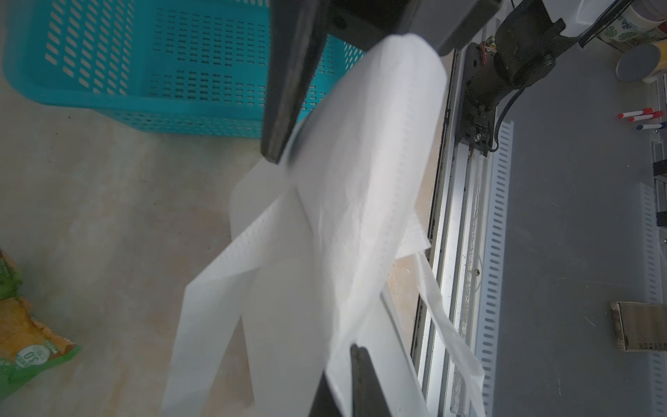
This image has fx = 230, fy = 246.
Between point (352, 274) and point (492, 96), the more distant from the lens is point (492, 96).
From the look of it, point (236, 67) is 0.33 meters from the camera.
The 3D distance between point (352, 274) and point (577, 231) comes to 0.56 meters.
